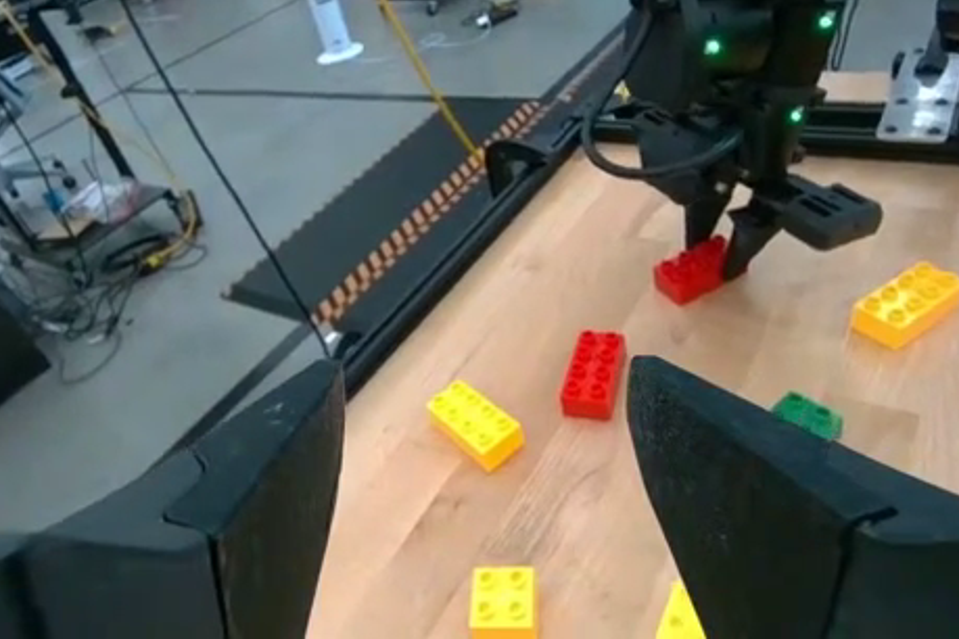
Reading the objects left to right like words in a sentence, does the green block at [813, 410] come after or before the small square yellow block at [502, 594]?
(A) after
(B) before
A

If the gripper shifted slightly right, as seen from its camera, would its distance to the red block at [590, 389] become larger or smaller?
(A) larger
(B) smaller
B

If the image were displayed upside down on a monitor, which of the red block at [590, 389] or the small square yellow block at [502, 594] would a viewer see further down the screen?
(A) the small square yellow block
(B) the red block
B

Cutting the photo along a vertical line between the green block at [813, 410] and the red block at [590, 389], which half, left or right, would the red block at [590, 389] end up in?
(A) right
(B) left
B

